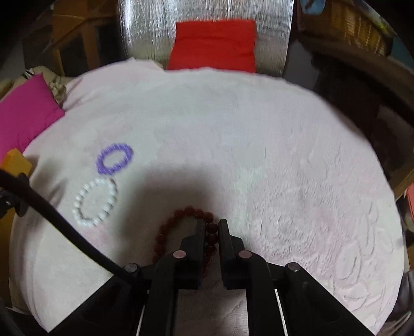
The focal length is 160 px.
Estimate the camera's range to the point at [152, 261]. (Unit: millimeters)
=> 114
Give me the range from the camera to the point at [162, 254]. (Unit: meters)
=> 0.118
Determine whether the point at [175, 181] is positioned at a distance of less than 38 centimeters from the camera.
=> yes
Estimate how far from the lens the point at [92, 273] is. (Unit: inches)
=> 3.9
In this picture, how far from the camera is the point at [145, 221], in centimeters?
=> 13.6
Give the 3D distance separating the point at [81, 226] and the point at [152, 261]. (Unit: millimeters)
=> 95
